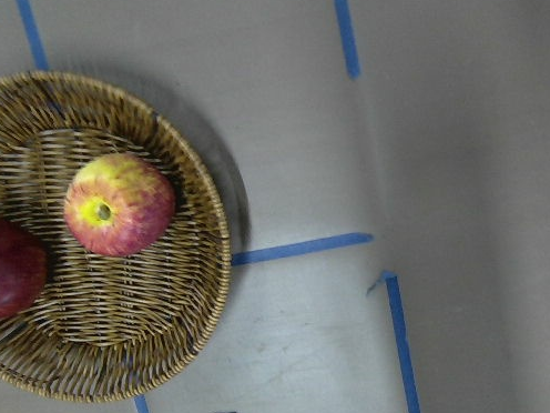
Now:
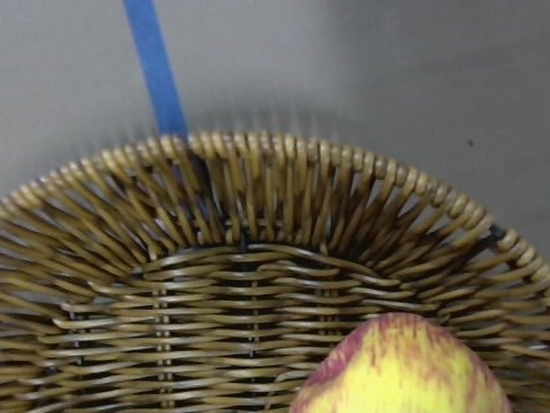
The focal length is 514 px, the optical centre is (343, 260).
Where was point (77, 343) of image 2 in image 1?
[3, 173]
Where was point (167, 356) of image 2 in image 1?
[43, 181]
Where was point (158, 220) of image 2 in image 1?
[32, 112]
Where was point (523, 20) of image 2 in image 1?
[197, 26]
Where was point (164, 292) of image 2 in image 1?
[41, 149]
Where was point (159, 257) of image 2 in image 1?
[37, 131]
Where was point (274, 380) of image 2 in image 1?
hidden
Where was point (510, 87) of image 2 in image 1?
[194, 57]
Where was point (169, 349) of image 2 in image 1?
[44, 177]
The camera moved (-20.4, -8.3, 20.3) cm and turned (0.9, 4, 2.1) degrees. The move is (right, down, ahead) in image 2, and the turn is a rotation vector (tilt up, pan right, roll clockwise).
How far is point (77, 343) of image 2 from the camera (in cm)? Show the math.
Same point in image 1: (3, 173)
Lens distortion: small
Corrected for the turn = (3, 173) rotated by (-0.9, -4, -2.1) degrees = (-53, 191)
Parallax in y = 191 - 343 = -152 px
Pixels from centre = 191 - 260 = -69 px
Depth = (focal length * move down - pixels from centre * move ahead) / parallax = (514 * (-8.3) - (-69) * 20.3) / (-152) = (-4266.2 - (-1400.7)) / (-152) = -2865.5 / (-152) = 18.9 cm
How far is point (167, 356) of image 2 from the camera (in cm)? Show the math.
Same point in image 1: (43, 181)
Lens distortion: small
Corrected for the turn = (43, 181) rotated by (-0.9, -4, -2.1) degrees = (-9, 198)
Parallax in x = -9 - 167 = -176 px
Pixels from centre = -9 - 343 = -352 px
Depth = (focal length * move right - pixels from centre * move ahead) / parallax = (514 * (-20.4) - (-352) * 20.3) / (-176) = (-10485.6 - (-7145.6)) / (-176) = -3340 / (-176) = 19.0 cm
